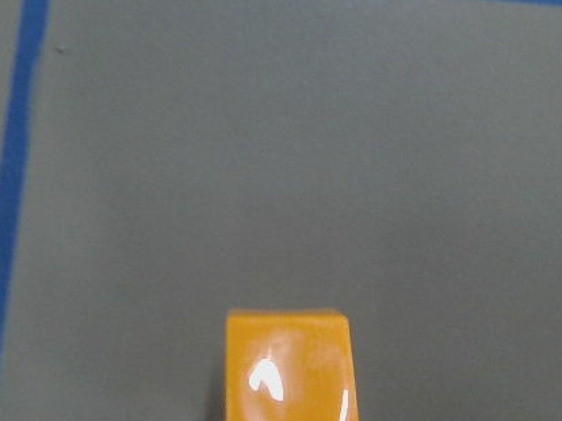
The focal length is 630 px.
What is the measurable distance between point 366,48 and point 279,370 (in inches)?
4.68

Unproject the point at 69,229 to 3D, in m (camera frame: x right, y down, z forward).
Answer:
(-0.073, 0.007, 0.212)

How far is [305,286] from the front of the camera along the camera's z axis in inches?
8.39

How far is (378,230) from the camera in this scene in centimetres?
21.5

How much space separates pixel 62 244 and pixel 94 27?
0.077 metres

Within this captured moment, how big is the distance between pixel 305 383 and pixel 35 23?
0.511 feet

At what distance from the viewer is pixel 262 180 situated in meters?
0.215

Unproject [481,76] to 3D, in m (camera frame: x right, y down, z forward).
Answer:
(0.069, -0.046, 0.220)

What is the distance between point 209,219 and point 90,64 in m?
0.069

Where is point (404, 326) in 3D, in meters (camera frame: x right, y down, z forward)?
(0.041, 0.039, 0.212)

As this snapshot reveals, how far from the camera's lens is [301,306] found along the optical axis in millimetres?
212

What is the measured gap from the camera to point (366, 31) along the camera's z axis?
8.65 inches

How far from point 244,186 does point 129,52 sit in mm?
63

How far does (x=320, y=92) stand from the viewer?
218 millimetres

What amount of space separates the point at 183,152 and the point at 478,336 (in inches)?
4.60

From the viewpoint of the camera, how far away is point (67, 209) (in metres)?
0.213

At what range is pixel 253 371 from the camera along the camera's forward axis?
156mm

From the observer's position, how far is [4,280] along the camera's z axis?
21.0cm
